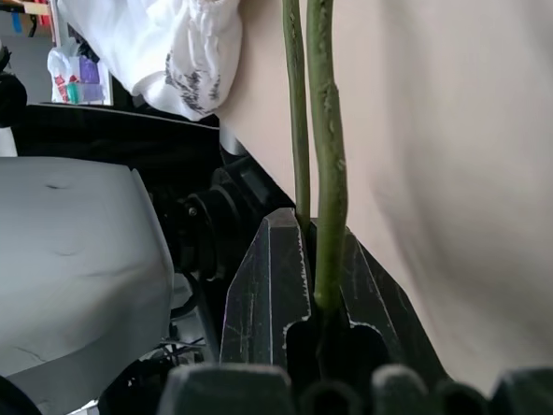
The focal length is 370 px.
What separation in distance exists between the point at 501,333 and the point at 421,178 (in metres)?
0.044

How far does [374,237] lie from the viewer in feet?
0.403

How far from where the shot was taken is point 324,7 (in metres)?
0.057

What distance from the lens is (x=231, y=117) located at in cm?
20.8

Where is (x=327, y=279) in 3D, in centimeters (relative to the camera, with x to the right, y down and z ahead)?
(0.9, 1.2, 6.2)

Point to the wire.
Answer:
[325, 146]

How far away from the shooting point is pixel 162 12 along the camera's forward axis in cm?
20.6

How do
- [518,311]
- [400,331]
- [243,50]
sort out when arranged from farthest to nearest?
1. [243,50]
2. [518,311]
3. [400,331]

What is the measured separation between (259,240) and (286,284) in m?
0.014

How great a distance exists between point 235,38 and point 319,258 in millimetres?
145

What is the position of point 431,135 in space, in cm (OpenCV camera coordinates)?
(4.1, -1.9, 9.8)

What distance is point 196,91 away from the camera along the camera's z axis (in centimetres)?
19.0

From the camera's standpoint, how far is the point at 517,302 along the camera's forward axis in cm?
8.7

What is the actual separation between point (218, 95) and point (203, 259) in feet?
0.502

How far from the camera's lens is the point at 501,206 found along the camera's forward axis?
0.281 ft

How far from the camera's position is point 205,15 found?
0.522 feet

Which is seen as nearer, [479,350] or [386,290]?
[386,290]

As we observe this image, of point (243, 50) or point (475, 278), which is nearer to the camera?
point (475, 278)
